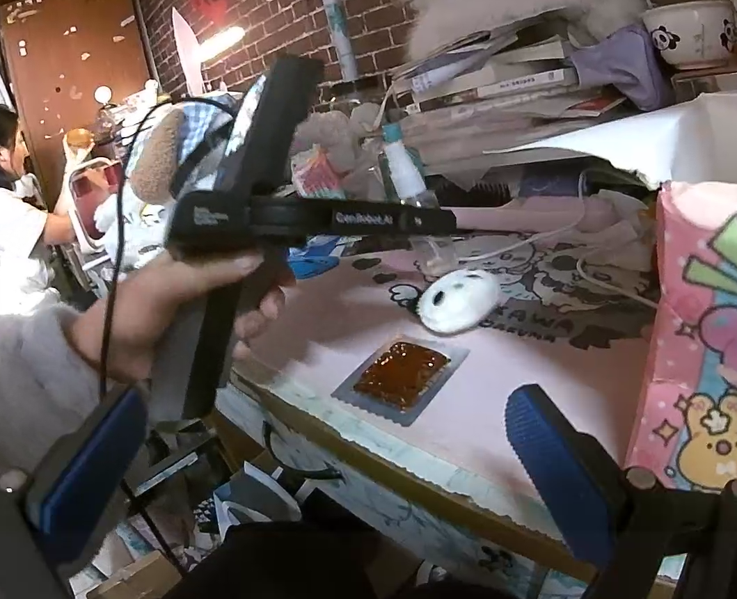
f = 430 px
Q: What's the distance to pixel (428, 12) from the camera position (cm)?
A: around 54.4 centimetres
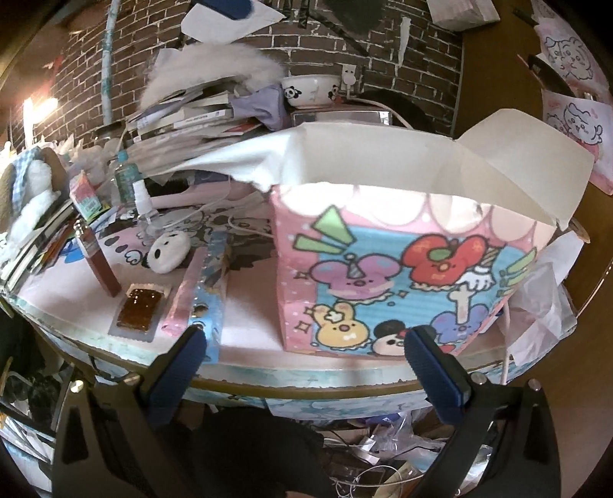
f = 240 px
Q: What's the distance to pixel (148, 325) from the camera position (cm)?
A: around 17.9 centimetres
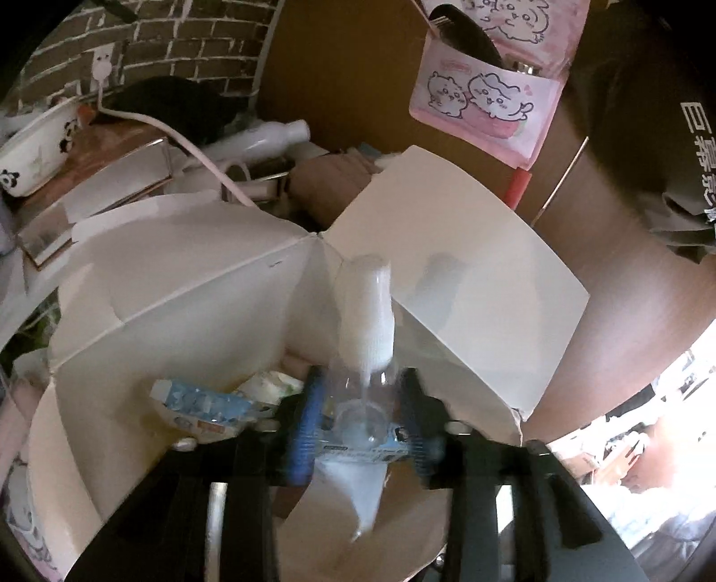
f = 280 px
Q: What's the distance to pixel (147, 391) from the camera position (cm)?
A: around 10.1 centimetres
